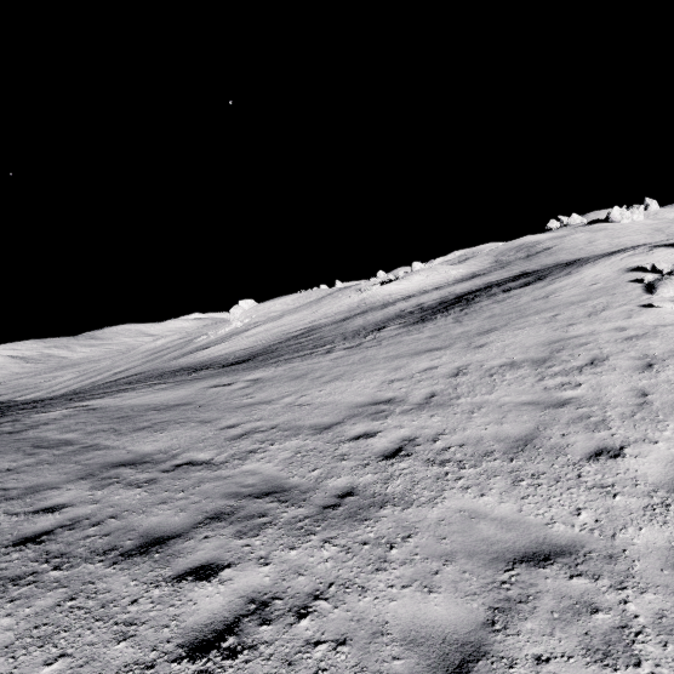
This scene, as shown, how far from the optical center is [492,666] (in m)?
3.03

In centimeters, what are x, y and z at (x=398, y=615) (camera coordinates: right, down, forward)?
(60, 270, 364)

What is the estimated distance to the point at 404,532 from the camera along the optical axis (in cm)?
485

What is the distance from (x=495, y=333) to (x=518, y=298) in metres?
5.69

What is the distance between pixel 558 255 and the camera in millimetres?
40671

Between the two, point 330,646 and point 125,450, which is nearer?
point 330,646

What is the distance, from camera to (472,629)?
338 cm

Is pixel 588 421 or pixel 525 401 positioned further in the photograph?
pixel 525 401

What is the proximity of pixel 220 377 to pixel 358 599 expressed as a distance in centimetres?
1596

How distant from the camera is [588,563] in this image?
3.96 meters

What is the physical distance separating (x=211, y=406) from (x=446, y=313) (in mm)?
12368

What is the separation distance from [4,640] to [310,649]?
3.20m

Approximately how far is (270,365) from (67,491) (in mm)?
11817

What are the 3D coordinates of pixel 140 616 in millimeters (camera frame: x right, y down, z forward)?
(-2063, 2942, 4006)

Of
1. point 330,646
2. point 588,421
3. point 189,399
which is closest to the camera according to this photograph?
point 330,646

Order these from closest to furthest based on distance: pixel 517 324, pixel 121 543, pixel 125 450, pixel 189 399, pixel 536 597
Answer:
pixel 536 597 → pixel 121 543 → pixel 125 450 → pixel 517 324 → pixel 189 399

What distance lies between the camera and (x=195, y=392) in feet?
53.0

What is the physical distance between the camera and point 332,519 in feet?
17.6

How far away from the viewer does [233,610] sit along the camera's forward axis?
394 centimetres

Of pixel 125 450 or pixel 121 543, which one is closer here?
pixel 121 543

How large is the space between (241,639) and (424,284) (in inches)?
1769

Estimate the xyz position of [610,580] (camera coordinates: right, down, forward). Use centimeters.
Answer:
(271, 242, 370)

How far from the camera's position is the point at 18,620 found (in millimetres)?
4149
